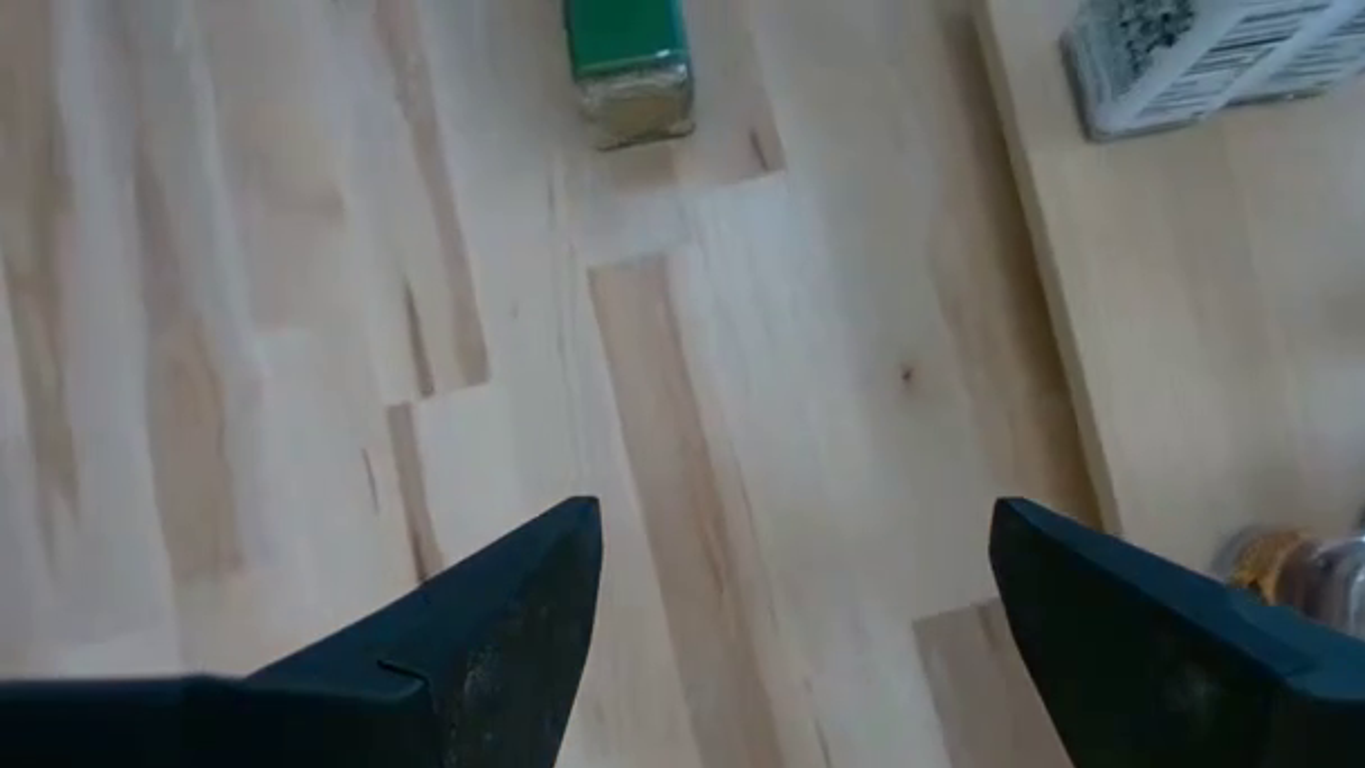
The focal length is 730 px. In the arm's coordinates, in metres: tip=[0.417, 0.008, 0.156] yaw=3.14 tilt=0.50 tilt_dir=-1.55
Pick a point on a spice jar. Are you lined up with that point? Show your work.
Spice jar: at (1359, 580)
Going straight down, the gripper lands at: (766, 516)
Error right in the picture ≈ 0.145 m
Error up in the picture ≈ -0.016 m
Picture right, in the arm's axes = (cos(yaw), sin(yaw)) = (cos(3.14), sin(3.14)) = (-1.000, 0.002)
Picture up, in the arm's axes = (-sin(yaw), cos(yaw)) = (-0.002, -1.000)
Move = error right × picture right + error up × picture up = 0.145 × (-1.000, 0.002) + (-0.016) × (-0.002, -1.000) = (-0.145, 0.016) m
Target = tip + move = (0.417, 0.008) + (-0.145, 0.016) = (0.272, 0.024) m
Length of the move = √((-0.145)² + 0.016²) = 0.146 m
Lined up (within 0.02 m)? 0.146 ≥ 0.02, so no
